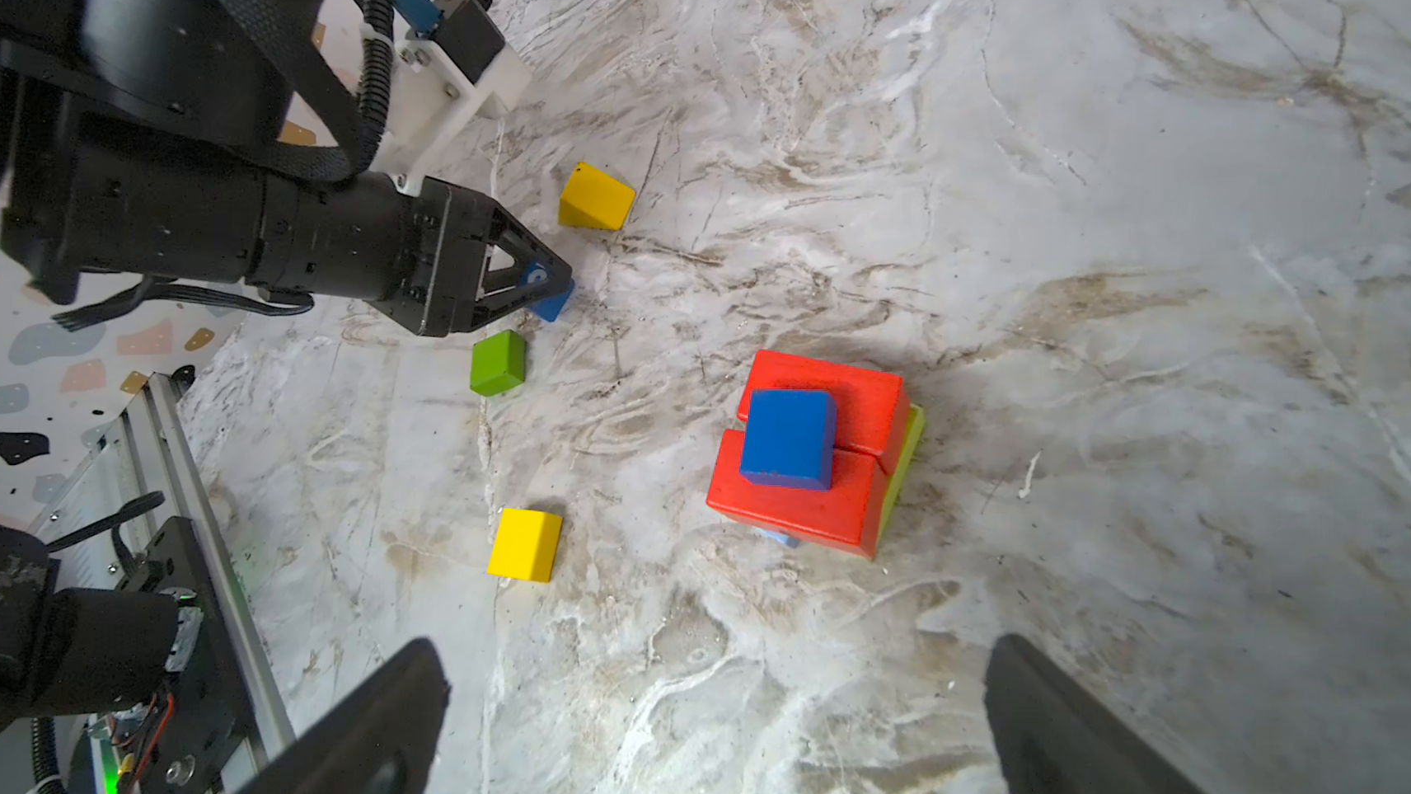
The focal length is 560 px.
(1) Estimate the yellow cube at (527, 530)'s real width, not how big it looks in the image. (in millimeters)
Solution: Something like 32 mm.
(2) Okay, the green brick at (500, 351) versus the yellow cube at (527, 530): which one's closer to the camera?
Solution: I'd say the yellow cube.
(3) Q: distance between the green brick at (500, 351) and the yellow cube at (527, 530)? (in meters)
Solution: Around 0.110 m.
